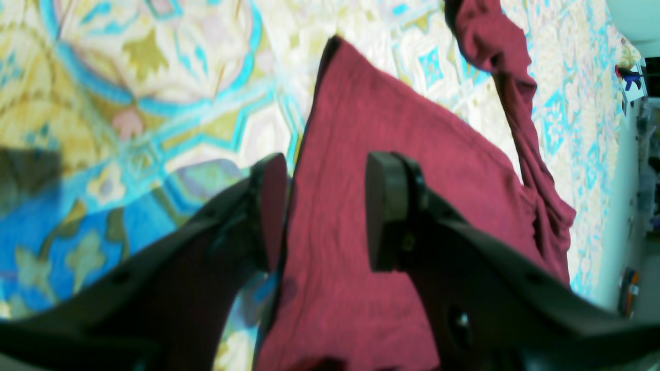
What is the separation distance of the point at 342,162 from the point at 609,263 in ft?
3.081

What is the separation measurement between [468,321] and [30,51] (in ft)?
0.568

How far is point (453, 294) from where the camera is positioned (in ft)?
0.245

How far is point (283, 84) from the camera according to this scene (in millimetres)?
157

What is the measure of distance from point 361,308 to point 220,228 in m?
0.153

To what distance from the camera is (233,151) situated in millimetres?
144

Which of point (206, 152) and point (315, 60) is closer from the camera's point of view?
point (206, 152)

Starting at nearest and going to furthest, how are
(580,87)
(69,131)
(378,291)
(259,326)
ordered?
1. (69,131)
2. (259,326)
3. (378,291)
4. (580,87)

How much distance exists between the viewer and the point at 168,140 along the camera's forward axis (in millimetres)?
128

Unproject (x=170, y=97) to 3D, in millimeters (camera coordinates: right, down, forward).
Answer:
(-75, -41, 127)

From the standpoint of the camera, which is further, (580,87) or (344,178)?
(580,87)

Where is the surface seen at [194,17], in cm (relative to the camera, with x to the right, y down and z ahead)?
(-6.6, -8.1, 13.1)

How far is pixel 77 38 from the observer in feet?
0.359

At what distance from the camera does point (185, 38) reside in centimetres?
13.0

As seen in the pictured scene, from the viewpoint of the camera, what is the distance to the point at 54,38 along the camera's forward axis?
0.106 meters

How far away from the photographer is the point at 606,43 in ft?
1.836

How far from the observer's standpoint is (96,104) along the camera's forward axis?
114mm

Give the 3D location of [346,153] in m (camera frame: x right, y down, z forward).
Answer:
(0.007, -0.023, 0.186)

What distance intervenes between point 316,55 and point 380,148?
0.250ft

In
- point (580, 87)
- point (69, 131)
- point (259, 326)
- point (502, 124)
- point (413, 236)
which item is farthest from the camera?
point (580, 87)

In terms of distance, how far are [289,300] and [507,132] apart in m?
0.306

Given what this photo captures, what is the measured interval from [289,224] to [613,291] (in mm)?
1089

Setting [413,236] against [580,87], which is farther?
[580,87]
